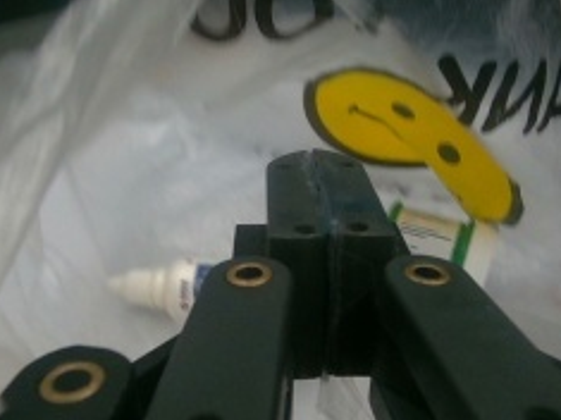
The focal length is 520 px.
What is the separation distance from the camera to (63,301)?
0.843 feet

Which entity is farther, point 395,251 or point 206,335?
point 395,251

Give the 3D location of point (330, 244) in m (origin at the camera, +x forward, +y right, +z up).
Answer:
(0.088, 0.009, -0.006)

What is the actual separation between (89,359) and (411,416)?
0.156 ft

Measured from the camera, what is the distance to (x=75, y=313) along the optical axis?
0.25 metres

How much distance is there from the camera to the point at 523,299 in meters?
0.27

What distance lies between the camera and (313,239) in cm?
8.7

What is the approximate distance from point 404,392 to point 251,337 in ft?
0.10

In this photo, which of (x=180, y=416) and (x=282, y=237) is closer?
(x=180, y=416)

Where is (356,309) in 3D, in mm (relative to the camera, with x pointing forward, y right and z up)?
(89, 13, -17)

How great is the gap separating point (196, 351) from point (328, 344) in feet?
0.12

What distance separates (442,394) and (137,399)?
0.121 feet

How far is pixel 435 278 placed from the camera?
8.0 cm

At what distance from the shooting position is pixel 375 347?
3.49 inches

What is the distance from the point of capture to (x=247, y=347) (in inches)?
2.48

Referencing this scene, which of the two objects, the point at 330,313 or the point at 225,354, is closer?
the point at 225,354

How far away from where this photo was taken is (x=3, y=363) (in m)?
0.23
